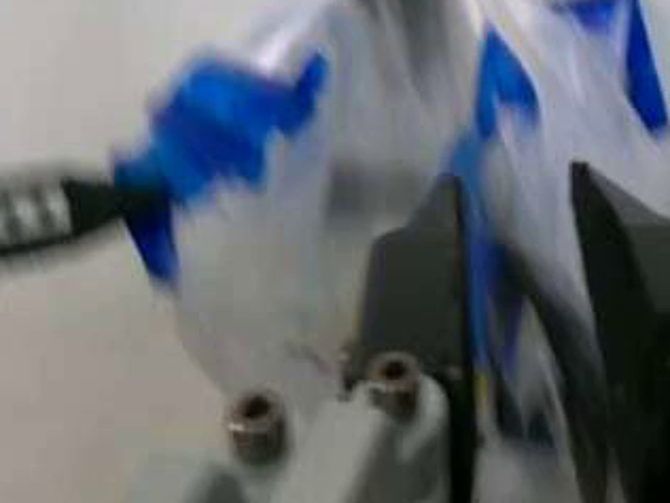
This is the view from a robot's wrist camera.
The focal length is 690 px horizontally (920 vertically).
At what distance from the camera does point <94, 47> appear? 60.5 cm
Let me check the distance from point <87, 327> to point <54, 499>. 18.9 cm
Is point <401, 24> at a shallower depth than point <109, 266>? yes
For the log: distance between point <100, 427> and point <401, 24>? 47.6 cm
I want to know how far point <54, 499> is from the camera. 80.5 cm
